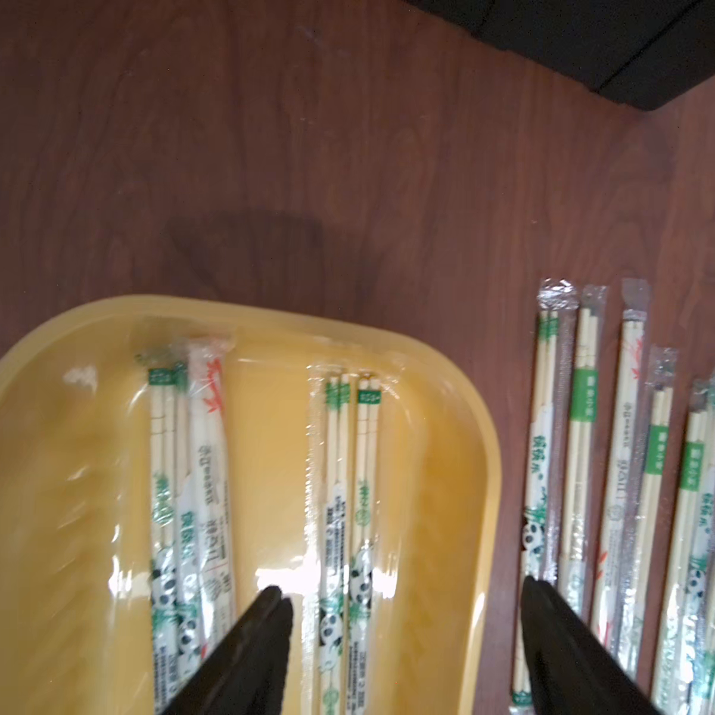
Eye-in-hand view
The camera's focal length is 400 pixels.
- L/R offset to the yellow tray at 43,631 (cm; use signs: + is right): -14
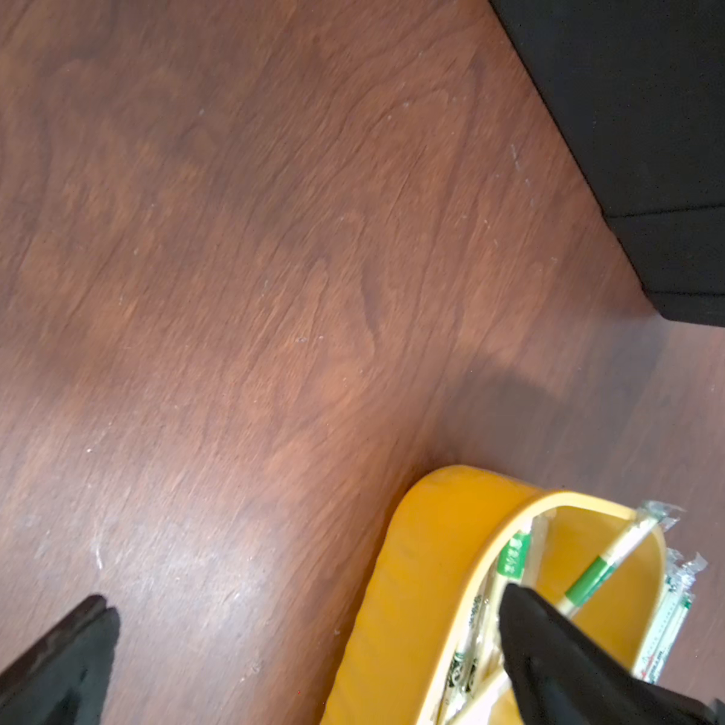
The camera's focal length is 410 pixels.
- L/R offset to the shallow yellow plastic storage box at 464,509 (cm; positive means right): 7
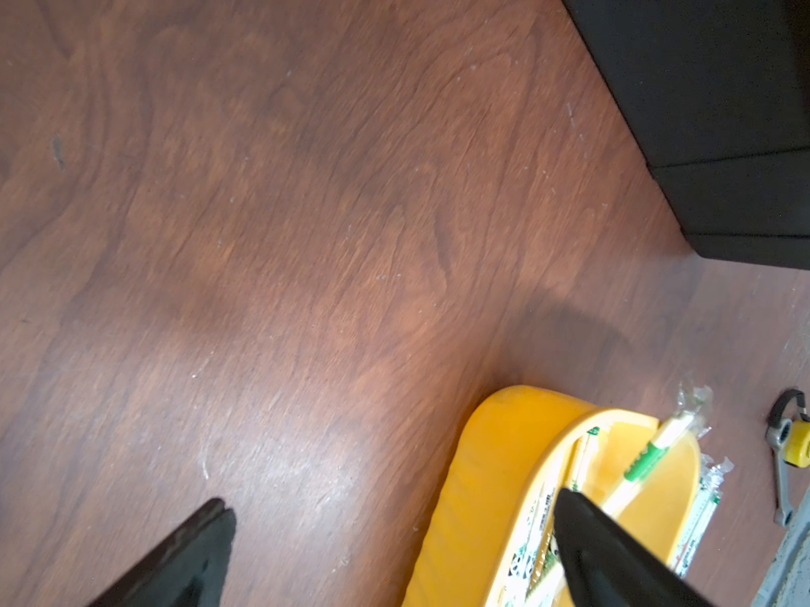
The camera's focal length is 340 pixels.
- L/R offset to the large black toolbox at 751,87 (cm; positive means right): 16
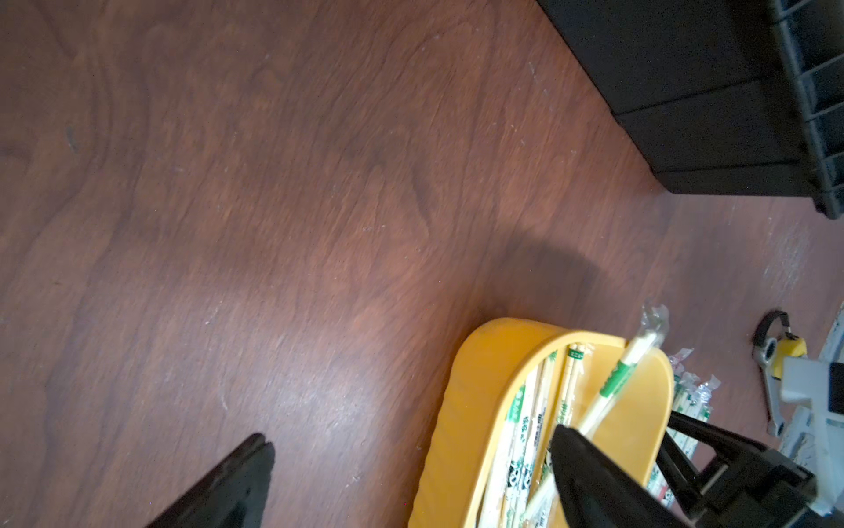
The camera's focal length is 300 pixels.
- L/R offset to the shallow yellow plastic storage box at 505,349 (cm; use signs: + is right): 5
